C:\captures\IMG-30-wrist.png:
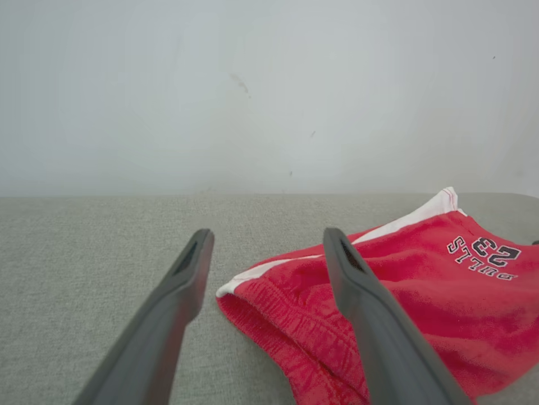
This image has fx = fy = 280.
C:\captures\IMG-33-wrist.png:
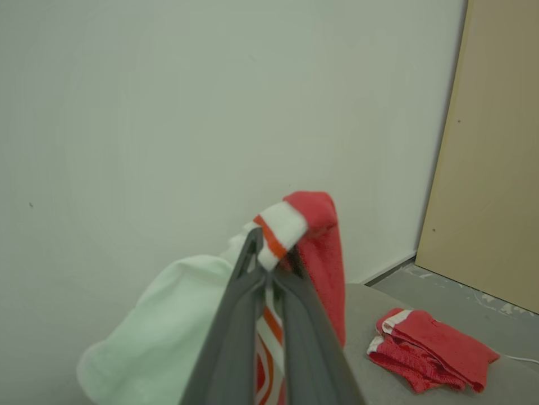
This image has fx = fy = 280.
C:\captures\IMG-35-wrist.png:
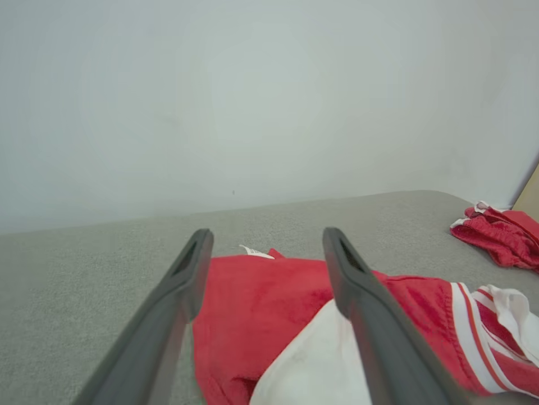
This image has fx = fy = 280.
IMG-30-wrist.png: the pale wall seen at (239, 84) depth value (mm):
481
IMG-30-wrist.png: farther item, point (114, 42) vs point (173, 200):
point (114, 42)
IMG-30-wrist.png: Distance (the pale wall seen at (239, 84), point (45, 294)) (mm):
415
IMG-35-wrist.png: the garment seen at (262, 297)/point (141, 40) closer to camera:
garment seen at (262, 297)
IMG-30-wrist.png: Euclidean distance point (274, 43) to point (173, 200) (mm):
327
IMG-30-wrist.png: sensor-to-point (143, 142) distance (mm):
495
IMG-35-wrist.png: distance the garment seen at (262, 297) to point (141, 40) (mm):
503
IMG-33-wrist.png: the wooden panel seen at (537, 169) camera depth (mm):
1005
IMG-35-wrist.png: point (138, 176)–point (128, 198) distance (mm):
57
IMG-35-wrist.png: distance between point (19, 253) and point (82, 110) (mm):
310
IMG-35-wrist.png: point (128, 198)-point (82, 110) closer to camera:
point (82, 110)
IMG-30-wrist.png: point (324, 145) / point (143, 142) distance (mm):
360
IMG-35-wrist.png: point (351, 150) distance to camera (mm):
771
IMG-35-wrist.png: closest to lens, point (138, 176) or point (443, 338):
point (443, 338)
